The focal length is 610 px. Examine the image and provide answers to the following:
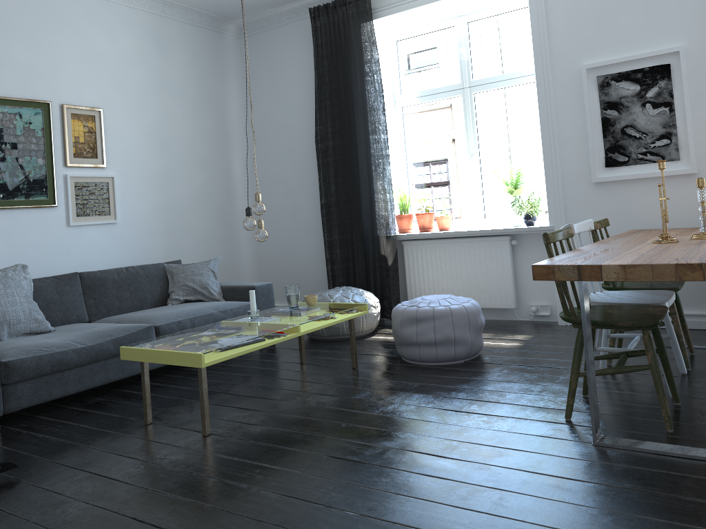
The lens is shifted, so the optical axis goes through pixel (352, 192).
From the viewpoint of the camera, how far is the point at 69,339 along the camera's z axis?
3584 millimetres

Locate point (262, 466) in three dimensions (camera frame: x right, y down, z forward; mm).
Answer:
(-360, 1092, 2412)

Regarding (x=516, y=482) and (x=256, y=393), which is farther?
(x=256, y=393)

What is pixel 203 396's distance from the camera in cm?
282

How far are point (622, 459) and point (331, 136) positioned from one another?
13.1 feet

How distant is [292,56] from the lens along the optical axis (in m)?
6.17

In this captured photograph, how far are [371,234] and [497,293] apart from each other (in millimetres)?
1214

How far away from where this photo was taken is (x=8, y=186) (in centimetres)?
440

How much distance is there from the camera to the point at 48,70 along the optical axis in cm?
473

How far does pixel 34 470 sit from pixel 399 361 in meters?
2.16

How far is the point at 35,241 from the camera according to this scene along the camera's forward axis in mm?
4523

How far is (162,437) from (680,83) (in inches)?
156

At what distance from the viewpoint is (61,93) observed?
15.7ft

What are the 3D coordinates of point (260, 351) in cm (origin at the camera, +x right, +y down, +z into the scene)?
(-70, 121, 460)

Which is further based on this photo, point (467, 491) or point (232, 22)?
point (232, 22)

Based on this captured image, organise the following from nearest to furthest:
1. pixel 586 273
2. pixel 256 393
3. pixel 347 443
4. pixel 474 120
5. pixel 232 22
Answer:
pixel 586 273
pixel 347 443
pixel 256 393
pixel 474 120
pixel 232 22

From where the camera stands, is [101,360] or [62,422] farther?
[101,360]

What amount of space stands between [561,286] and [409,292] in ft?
9.40

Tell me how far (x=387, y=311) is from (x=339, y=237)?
811 millimetres

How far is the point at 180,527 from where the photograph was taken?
6.45 ft

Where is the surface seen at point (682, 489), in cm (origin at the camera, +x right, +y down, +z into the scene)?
(106, 96, 196)

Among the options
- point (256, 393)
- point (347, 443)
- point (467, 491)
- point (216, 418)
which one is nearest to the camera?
point (467, 491)

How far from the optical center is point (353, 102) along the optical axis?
561cm
